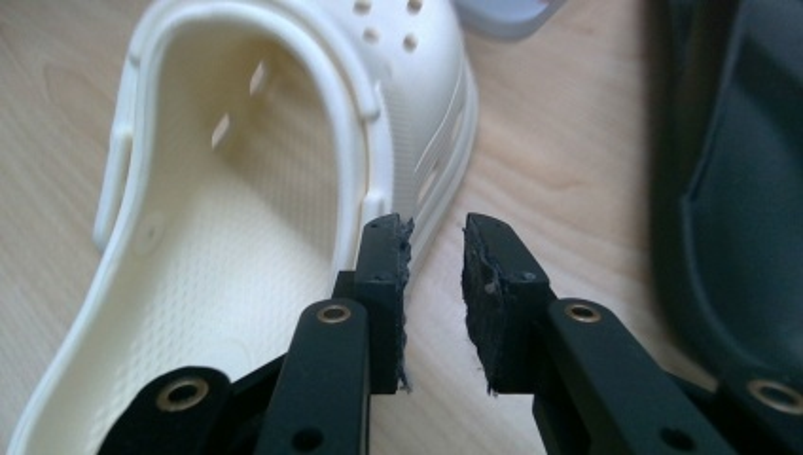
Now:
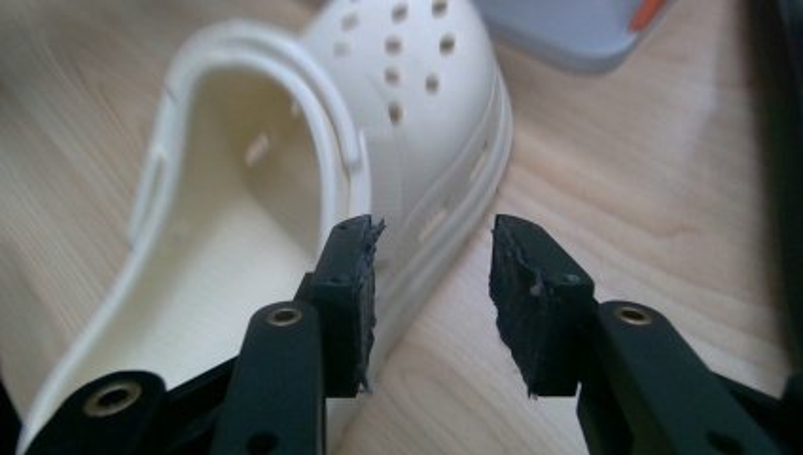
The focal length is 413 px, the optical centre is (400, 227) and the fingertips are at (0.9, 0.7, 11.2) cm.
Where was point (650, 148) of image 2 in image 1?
[552, 109]
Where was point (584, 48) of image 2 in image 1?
[499, 14]
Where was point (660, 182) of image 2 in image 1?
[557, 140]
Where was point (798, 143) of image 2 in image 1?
[671, 105]
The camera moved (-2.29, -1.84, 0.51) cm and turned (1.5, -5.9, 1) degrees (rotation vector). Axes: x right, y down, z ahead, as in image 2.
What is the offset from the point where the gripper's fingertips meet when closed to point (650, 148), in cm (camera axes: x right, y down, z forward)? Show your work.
In image 1: (552, 109)
Lens distortion: small
Without the rotation = (552, 109) rotated by (-1.5, 5.9, -1) degrees = (599, 113)
Shift in x = 599 - 650 = -51 px
Pixels from centre = 599 - 400 = 199 px
Depth = (focal length × move right - pixels from centre × move ahead) / shift = (413 × (-2.29) - 199 × 0.51) / (-51) = (-945.77 - 101.49) / (-51) = -1047.26 / (-51) = 20.5 cm
Right of the camera = (x - centre x) × depth / focal length = (650 - 400) × 20.5 / 413 = 12.4 cm
Down from the camera = (y - centre y) × depth / focal length = (148 - 227) × 20.5 / 413 = -3.9 cm
Offset = (right, down, depth) - fingertips = (12.4, -3.9, 20.5) - (0.9, 0.7, 11.2) = (11.5, -4.6, 9.3) cm
Would the fingertips close on that exact spot? no
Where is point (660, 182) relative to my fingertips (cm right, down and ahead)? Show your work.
In image 1: (557, 140)
Lens distortion: small
Without the rotation = (557, 140) rotated by (-1.5, 5.9, -1) degrees = (605, 144)
Shift in x = 605 - 660 = -55 px
Pixels from centre = 605 - 400 = 205 px
Depth = (focal length × move right - pixels from centre × move ahead) / shift = (413 × (-2.29) - 205 × 0.51) / (-55) = (-945.77 - 104.55) / (-55) = -1050.32 / (-55) = 19.1 cm
Right of the camera = (x - centre x) × depth / focal length = (660 - 400) × 19.1 / 413 = 12.0 cm
Down from the camera = (y - centre y) × depth / focal length = (182 - 227) × 19.1 / 413 = -2.1 cm
Offset = (right, down, depth) - fingertips = (12.0, -2.1, 19.1) - (0.9, 0.7, 11.2) = (11.1, -2.8, 7.9) cm
Would the fingertips close on that exact spot? no
